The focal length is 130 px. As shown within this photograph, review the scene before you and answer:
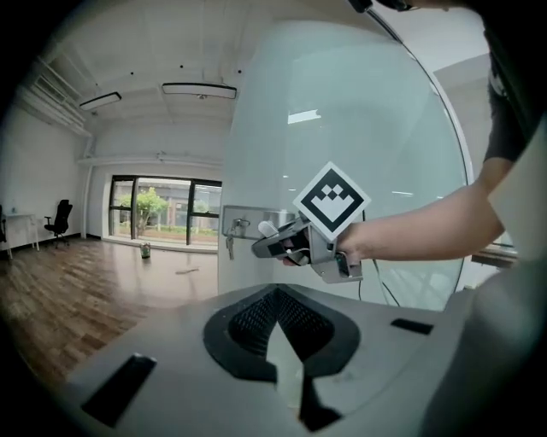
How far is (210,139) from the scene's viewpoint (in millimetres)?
2497

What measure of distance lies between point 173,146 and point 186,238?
2.22 meters

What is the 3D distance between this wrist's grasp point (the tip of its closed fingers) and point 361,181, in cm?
81.0

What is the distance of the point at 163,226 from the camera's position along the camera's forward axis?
2656 millimetres

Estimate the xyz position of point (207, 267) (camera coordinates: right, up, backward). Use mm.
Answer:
(-1249, -888, -2140)

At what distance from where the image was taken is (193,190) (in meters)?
2.80

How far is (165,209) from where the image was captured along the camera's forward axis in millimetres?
2640

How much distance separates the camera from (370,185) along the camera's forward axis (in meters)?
0.62

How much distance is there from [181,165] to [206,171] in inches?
25.58

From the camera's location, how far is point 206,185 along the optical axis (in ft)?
9.48

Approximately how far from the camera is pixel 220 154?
2.60 meters

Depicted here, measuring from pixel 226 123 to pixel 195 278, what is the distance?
3.32 meters

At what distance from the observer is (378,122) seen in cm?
53.7

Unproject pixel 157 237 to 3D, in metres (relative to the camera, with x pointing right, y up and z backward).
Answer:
(-2.995, -0.465, -2.611)

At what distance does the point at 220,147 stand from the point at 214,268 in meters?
2.59

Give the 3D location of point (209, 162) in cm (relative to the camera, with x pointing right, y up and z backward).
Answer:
(-133.0, 116.6, -234.4)

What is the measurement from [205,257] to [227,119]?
3.20 m

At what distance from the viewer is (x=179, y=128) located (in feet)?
7.33

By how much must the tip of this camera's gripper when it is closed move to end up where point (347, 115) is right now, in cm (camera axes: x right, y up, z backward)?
(52.0, 81.5, -60.8)

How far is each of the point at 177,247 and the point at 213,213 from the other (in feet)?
3.88
